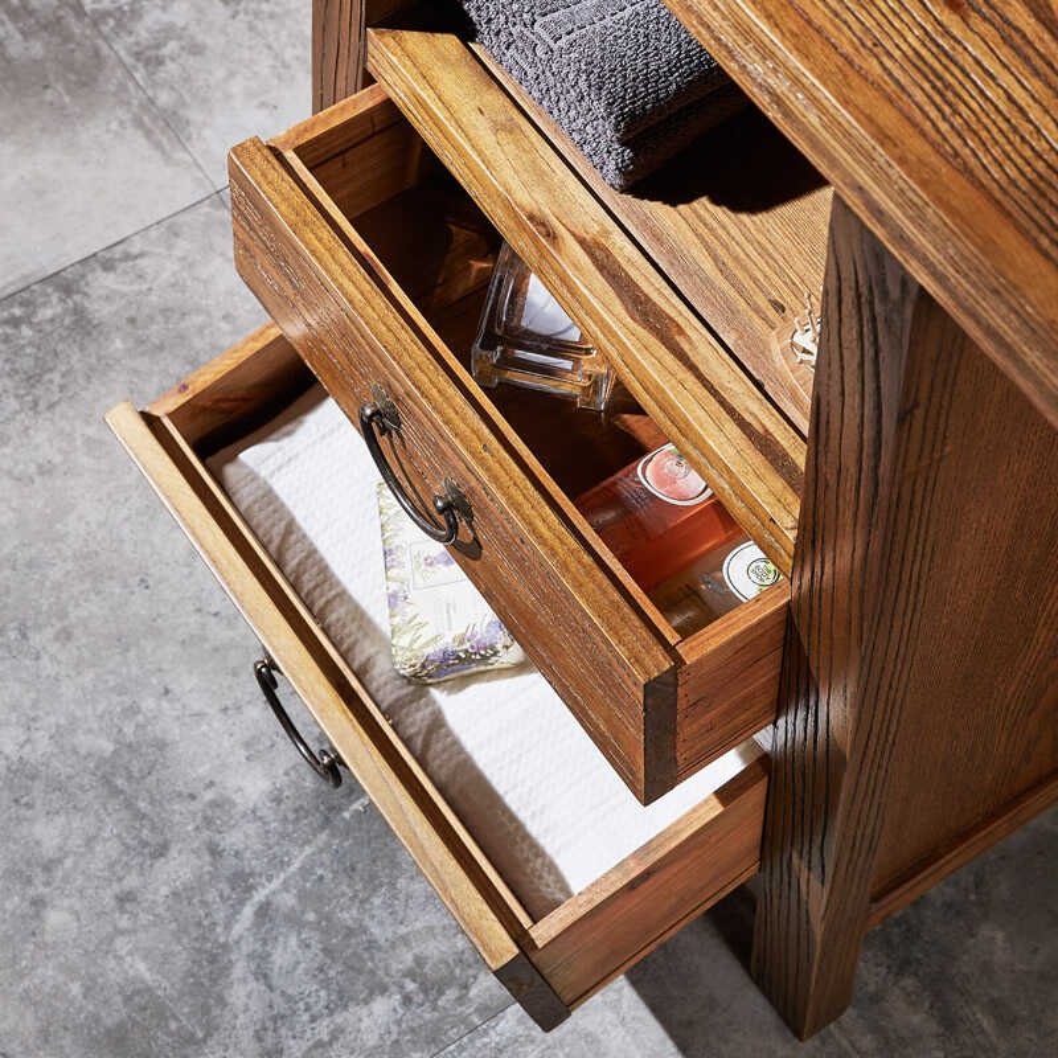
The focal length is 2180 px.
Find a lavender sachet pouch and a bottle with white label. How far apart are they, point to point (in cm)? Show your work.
Lavender sachet pouch: pixel (437, 606), depth ≈ 150.8 cm
Bottle with white label: pixel (714, 585), depth ≈ 128.0 cm
Gap across the image ≈ 17.4 cm
Depth gap = 150.8 − 128.0 = 22.8 cm
Straight-line distance = √(gap across the image² + depth gap²) = √(17.4² + 22.8²) = 28.7 cm
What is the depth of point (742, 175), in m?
1.18
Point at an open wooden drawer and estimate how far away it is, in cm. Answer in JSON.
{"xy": [500, 435], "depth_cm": 116.3}
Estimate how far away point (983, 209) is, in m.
0.86
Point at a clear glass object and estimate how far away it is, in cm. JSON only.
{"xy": [534, 340], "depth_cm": 136.9}
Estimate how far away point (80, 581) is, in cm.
197.6
